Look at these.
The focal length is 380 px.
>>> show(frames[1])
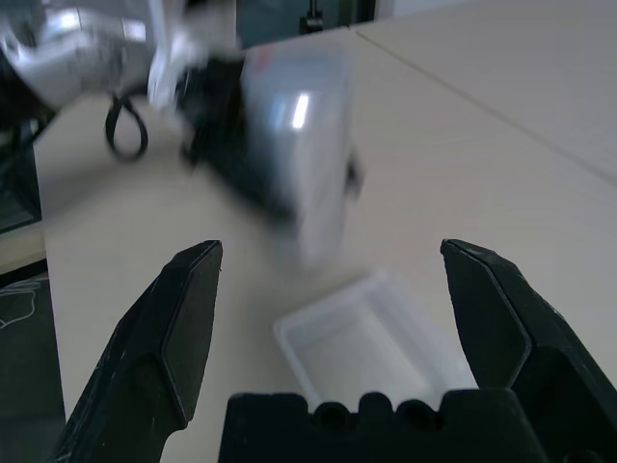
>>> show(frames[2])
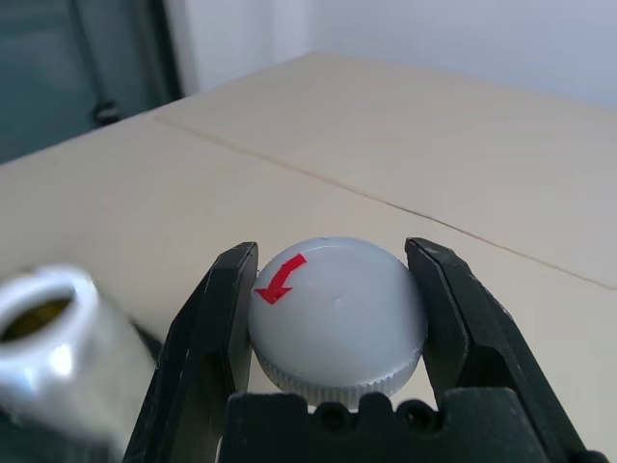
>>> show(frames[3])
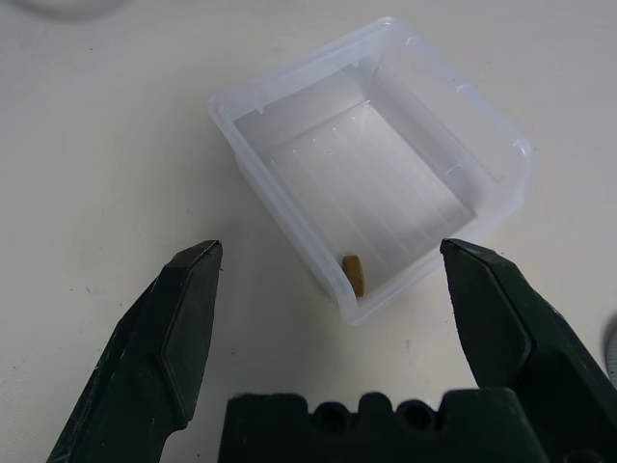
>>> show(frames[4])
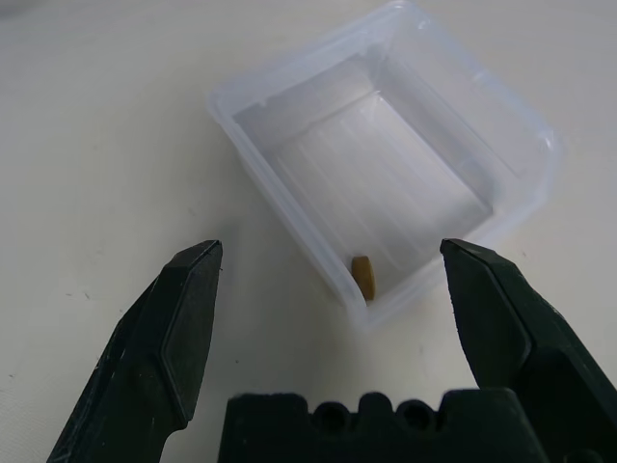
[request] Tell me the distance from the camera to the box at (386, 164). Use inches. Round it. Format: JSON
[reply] {"answer_in": 8}
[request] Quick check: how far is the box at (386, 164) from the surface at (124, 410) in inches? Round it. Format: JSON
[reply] {"answer_in": 6}
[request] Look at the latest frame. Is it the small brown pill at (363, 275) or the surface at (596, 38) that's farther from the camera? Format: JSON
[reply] {"answer": "surface at (596, 38)"}
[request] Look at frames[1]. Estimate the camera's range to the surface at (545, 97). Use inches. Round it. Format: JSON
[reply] {"answer_in": 23}
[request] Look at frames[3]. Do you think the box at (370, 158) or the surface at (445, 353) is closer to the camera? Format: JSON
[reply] {"answer": "surface at (445, 353)"}
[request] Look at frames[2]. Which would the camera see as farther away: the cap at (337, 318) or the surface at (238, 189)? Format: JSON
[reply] {"answer": "surface at (238, 189)"}
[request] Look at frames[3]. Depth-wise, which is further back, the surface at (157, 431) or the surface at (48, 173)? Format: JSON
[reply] {"answer": "surface at (48, 173)"}
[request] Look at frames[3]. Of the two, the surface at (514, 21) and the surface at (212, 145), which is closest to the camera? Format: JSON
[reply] {"answer": "surface at (212, 145)"}
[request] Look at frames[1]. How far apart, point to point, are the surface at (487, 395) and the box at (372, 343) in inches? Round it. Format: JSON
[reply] {"answer_in": 10}
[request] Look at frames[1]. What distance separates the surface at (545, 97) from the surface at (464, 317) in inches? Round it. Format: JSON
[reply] {"answer_in": 25}
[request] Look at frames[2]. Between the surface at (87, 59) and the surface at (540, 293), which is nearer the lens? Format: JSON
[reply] {"answer": "surface at (540, 293)"}
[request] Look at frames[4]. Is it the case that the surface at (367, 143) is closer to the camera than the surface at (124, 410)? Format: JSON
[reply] {"answer": false}
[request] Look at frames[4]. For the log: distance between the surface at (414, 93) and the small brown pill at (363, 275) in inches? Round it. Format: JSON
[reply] {"answer_in": 4}
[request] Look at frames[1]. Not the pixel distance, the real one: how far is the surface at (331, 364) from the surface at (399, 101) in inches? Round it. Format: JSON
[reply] {"answer_in": 18}
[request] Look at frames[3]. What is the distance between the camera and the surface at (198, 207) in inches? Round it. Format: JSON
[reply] {"answer_in": 8}
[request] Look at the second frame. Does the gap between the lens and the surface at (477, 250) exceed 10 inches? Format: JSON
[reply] {"answer": true}
